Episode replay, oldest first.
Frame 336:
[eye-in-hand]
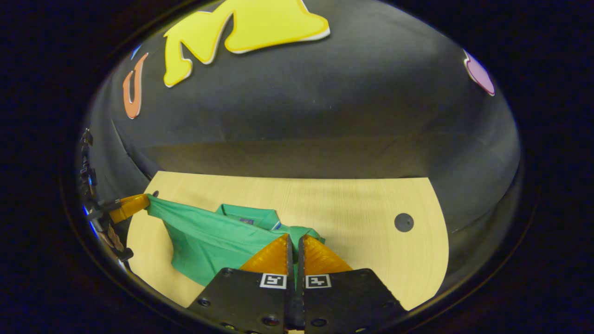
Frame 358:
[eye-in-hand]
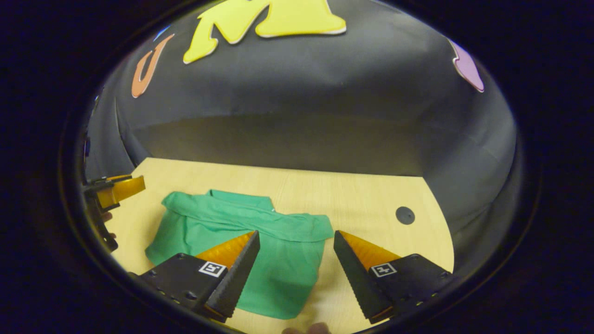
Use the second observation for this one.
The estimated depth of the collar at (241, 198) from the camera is 11.8 in.
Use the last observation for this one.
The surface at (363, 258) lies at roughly 3.3 in from the camera.
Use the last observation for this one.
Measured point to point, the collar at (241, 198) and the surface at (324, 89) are 11.3 in apart.
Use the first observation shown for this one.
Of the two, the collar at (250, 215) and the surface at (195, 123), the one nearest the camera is the surface at (195, 123).
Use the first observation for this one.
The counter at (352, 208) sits 12.5 in from the camera.
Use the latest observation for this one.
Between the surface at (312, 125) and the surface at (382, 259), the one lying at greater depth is the surface at (312, 125).
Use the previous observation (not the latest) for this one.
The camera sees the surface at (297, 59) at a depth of 5.4 in.
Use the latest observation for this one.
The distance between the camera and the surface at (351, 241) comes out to 4.4 in.
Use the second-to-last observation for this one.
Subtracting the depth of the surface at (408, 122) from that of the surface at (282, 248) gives -2.9 in.
